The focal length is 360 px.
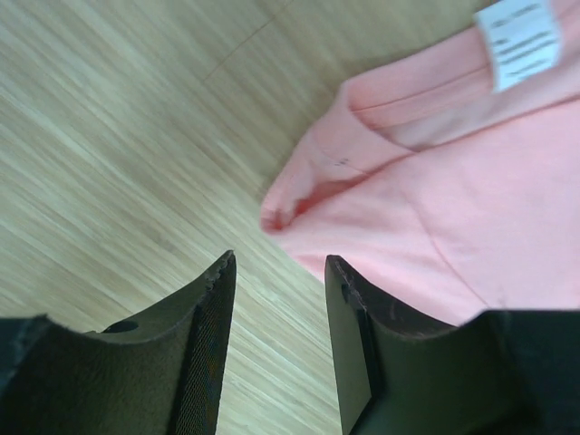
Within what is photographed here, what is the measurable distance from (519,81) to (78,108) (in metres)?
0.200

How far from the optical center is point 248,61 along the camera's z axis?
155 millimetres

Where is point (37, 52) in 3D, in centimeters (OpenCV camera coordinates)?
(-11.0, -7.2, 15.2)

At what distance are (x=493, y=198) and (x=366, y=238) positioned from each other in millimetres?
68

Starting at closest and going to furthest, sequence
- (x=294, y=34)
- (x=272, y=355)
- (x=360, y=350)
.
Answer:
(x=360, y=350) → (x=294, y=34) → (x=272, y=355)

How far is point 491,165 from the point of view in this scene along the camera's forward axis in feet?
0.577

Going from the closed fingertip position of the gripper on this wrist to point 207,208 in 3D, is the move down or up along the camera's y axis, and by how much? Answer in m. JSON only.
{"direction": "up", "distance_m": 0.024}

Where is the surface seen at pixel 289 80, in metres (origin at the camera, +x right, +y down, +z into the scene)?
(-0.001, -0.062, 0.159)

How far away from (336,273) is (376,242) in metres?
0.080

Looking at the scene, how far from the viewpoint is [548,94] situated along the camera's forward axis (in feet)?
0.528

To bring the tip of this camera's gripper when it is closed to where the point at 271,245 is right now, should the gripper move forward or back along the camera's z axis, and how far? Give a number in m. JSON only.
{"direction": "forward", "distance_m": 0.047}

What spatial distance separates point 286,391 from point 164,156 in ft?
0.589

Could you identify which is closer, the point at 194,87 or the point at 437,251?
the point at 194,87

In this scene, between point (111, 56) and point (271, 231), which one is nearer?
point (111, 56)

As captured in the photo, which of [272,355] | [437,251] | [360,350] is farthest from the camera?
[272,355]

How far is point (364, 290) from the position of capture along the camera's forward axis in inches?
4.08

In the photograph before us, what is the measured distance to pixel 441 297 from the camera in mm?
212

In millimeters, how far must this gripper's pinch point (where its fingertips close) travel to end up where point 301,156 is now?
55

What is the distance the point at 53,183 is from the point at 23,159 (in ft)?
0.054

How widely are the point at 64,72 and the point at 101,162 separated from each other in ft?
0.138

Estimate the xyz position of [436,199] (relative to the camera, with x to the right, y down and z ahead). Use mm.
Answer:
(75, -10, 184)

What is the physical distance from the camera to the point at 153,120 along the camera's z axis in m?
0.166

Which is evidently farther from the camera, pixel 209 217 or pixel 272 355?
pixel 272 355

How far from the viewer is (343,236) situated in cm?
19.3

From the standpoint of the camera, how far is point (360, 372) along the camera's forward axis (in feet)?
0.264

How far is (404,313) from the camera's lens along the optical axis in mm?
86

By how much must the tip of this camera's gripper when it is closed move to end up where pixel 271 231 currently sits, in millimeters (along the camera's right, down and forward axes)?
(-7, -12, 42)
